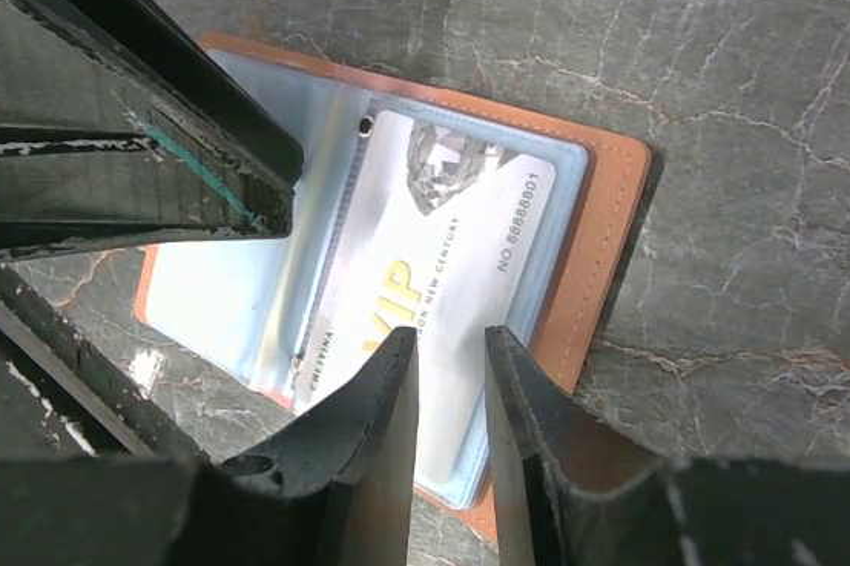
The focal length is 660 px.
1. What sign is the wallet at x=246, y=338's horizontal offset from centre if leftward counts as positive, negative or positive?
Positive
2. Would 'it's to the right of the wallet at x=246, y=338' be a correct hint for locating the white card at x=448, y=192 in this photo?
Yes
